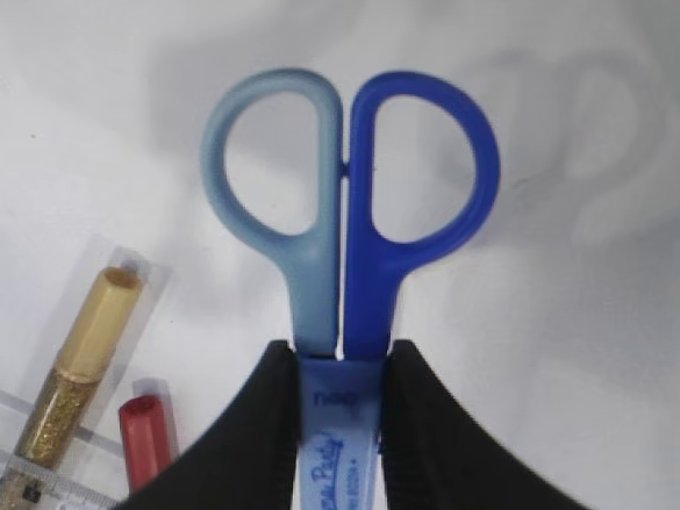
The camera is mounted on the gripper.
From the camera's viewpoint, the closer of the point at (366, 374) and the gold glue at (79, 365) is the point at (366, 374).
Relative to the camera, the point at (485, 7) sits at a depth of 0.133 meters.
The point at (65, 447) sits 0.176 meters from the camera.
